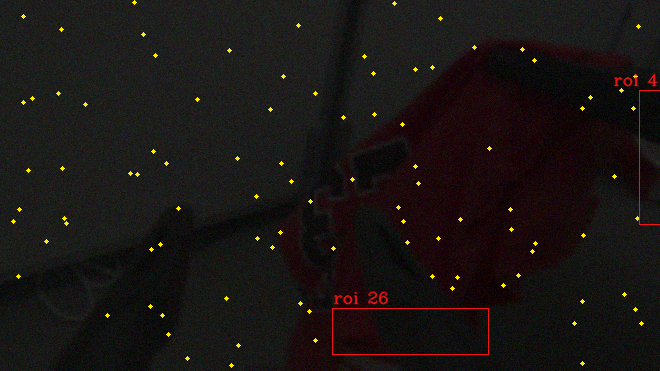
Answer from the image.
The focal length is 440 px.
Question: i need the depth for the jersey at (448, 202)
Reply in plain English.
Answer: The jersey at (448, 202) has a depth from the camera of 8.3 in.

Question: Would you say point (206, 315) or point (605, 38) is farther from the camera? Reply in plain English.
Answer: Of point (206, 315) and point (605, 38), the camera is farther from point (605, 38).

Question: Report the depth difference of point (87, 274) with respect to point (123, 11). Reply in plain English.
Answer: Relative to point (123, 11), point (87, 274) is further back by 7.3 in.

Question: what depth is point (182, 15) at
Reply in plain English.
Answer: From the viewpoint of this photo, point (182, 15) is 23.4 in away.

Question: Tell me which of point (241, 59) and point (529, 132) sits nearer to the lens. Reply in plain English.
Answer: When point (241, 59) and point (529, 132) are compared by distance to the camera, the closer is point (529, 132).

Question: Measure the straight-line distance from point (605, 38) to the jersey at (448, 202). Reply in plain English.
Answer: Measured point to point, point (605, 38) and the jersey at (448, 202) are 61.4 in apart.

